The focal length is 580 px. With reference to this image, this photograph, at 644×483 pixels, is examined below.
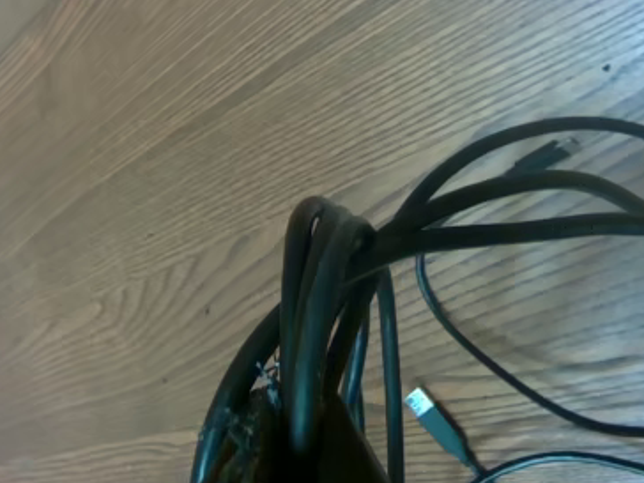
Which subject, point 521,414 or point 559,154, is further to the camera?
point 521,414

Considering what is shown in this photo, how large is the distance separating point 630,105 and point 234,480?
10.25 inches

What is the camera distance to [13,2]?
46.4cm

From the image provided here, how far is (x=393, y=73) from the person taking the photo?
0.318 m

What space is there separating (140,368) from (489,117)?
0.346 metres

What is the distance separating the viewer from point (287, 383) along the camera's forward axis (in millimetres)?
84

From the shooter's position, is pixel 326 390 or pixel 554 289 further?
pixel 554 289

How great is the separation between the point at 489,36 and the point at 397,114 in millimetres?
63

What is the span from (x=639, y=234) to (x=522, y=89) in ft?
0.286

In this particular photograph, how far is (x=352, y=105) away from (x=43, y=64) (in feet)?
1.050

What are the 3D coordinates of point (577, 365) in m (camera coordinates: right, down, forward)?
(0.127, 0.061, 0.290)

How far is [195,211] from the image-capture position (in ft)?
1.373

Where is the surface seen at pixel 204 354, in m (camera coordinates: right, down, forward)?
(-0.089, 0.085, 0.436)

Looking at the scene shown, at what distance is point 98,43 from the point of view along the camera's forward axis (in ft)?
1.479

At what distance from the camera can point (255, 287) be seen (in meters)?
0.397

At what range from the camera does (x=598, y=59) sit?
26.2 cm

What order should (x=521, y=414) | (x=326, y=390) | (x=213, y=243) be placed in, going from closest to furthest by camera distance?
(x=326, y=390)
(x=521, y=414)
(x=213, y=243)

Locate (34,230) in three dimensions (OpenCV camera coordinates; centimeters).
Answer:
(-27.4, -1.0, 54.0)

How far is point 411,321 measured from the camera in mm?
337

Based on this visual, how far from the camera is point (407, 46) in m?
0.310

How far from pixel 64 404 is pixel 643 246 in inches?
20.12

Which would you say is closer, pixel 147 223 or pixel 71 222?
pixel 147 223

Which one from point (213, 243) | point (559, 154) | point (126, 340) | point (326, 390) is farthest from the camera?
point (126, 340)
